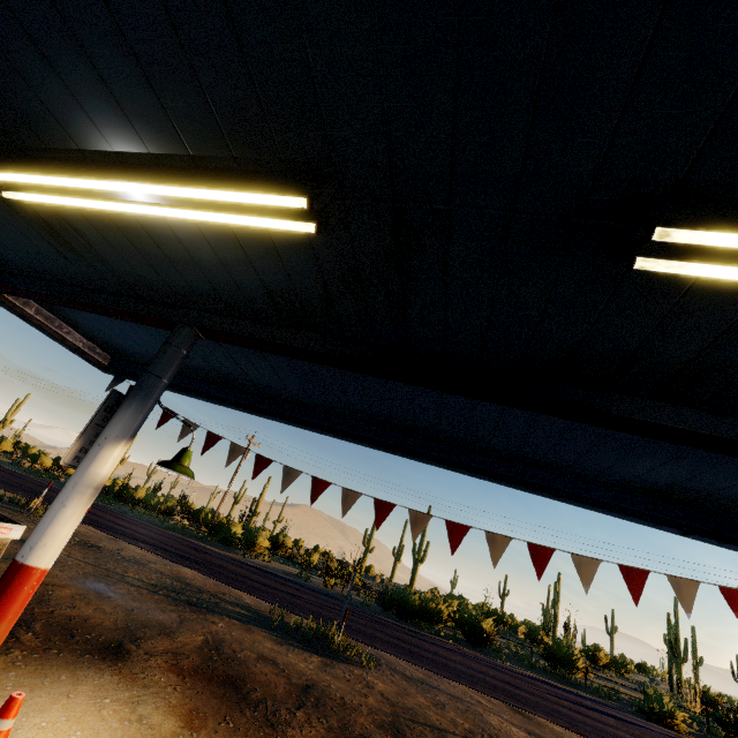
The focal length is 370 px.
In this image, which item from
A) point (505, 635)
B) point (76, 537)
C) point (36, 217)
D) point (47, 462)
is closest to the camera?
point (36, 217)

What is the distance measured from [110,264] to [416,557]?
4615cm

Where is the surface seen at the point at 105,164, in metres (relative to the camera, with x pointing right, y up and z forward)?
(-1.85, 1.44, 2.59)

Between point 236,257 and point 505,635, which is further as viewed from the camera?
point 505,635

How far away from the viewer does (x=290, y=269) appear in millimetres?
3020

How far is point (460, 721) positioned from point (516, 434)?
7.38 metres

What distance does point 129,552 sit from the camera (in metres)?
12.4

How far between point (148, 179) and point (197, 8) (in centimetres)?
116

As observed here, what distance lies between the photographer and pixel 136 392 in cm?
376

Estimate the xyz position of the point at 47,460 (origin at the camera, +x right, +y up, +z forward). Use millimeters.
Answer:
(-33616, -9596, 38625)

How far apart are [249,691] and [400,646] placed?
27.5 ft

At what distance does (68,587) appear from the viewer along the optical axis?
7586 millimetres

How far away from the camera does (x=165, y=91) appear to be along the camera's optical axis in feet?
6.62

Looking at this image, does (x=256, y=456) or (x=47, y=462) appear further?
(x=47, y=462)

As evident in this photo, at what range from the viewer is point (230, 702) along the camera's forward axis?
212 inches

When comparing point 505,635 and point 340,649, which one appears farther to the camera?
point 505,635

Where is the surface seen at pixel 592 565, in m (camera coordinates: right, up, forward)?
(2.64, -2.32, 4.36)

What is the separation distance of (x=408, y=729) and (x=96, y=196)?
890 centimetres

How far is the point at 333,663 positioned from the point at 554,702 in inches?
354

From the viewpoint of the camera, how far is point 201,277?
11.8ft

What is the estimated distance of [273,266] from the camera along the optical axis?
10.1 feet

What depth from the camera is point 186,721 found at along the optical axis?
15.1ft

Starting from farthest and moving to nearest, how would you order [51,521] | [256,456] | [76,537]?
1. [76,537]
2. [256,456]
3. [51,521]
